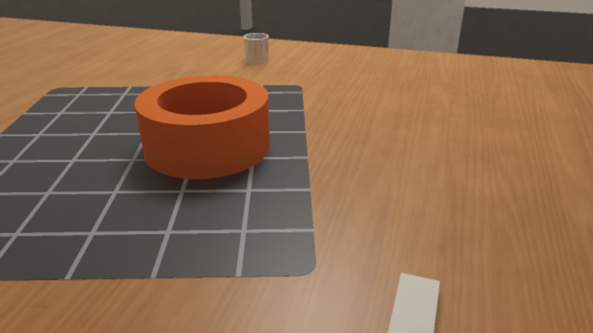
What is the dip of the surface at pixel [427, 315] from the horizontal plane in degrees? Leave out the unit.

0

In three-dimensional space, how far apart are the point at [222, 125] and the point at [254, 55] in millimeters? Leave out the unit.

286

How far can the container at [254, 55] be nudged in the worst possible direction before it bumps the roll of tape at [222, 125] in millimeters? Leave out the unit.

179

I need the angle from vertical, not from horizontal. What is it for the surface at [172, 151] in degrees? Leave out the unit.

0

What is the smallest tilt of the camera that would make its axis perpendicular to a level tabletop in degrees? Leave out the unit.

60

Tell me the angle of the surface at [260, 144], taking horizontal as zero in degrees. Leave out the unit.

90

